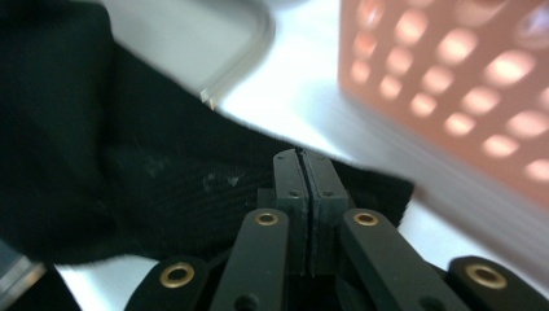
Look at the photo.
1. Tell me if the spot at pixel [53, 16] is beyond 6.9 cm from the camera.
Yep.
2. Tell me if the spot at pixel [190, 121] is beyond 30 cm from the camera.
Nope.
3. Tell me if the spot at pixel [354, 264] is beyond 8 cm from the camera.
Nope.
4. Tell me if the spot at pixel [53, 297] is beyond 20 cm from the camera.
Nope.
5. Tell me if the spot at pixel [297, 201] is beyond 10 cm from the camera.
Nope.
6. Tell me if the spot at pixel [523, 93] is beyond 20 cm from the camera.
Nope.
